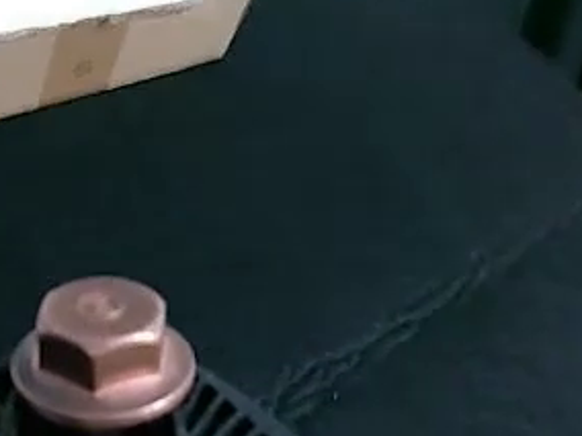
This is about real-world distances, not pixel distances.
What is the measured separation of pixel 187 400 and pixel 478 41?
49.2cm

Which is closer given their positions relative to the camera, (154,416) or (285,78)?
(154,416)

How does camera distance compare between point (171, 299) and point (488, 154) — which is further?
point (488, 154)

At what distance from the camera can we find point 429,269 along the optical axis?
1.438 feet

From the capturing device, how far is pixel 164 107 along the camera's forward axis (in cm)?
43.1

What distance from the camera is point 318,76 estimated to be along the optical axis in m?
0.494

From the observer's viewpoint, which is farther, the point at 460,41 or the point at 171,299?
the point at 460,41

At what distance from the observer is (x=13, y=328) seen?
327 millimetres

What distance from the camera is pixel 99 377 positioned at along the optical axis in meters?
0.106

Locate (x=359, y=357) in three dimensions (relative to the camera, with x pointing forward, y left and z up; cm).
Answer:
(39.1, -2.8, -5.8)

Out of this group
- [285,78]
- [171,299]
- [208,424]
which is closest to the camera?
[208,424]

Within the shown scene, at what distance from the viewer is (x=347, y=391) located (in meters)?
0.376

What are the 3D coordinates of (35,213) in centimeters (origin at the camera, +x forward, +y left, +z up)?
(36.1, 10.1, 0.2)

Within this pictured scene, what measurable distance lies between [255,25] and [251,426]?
40.8 cm

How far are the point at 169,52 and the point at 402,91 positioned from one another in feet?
0.464

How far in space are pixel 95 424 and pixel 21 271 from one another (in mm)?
250

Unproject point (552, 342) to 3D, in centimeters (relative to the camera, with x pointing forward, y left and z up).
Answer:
(44.2, -11.8, -5.7)

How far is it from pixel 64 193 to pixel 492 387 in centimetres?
19.9

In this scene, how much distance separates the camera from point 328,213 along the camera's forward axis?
1.424ft

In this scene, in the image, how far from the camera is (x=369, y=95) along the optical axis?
19.72 inches

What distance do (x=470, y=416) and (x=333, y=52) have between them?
0.214 metres

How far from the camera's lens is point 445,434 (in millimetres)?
383

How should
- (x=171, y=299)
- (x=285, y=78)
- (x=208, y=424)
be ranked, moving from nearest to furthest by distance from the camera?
(x=208, y=424) → (x=171, y=299) → (x=285, y=78)
